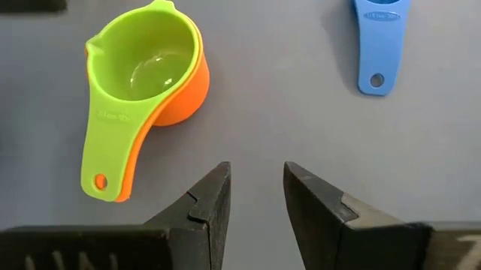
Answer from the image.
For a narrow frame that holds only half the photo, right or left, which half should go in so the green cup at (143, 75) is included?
left

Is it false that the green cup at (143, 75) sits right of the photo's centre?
yes

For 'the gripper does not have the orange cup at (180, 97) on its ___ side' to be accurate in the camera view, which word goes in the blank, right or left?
right

